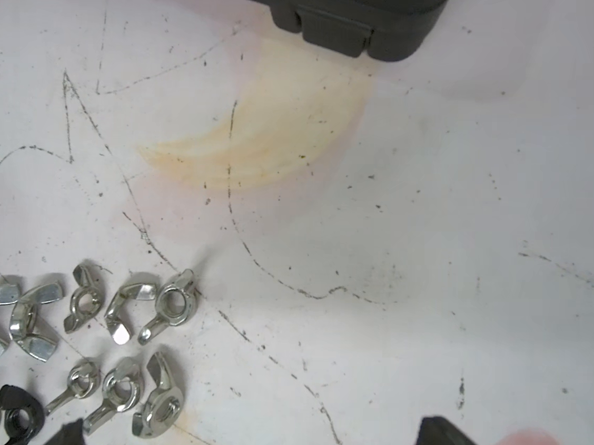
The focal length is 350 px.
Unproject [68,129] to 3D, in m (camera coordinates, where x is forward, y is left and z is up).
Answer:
(0.188, 0.130, 0.049)

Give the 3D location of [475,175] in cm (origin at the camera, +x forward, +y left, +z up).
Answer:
(17.6, -8.0, 2.0)

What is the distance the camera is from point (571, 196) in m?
0.17

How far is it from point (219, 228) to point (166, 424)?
0.09 metres

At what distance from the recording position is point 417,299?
171 mm

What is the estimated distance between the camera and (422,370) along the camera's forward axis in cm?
16.8

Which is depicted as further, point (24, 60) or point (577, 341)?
point (24, 60)

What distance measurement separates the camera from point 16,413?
0.555 feet

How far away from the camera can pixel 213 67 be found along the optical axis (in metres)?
0.19

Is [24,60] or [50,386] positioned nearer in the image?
[50,386]

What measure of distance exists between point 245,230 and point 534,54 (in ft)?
0.50

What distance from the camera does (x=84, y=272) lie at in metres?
0.17

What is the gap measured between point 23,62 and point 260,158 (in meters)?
0.15

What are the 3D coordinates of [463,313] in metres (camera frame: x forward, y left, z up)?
(0.170, -0.073, -0.039)

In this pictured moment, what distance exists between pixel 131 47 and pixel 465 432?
24.5 cm

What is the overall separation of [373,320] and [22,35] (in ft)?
0.81

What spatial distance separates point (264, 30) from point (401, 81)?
0.242 feet

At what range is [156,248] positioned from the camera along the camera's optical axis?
178 millimetres

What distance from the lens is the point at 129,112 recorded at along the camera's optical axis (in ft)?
0.61

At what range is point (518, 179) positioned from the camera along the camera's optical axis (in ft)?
0.58

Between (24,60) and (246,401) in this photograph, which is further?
(24,60)
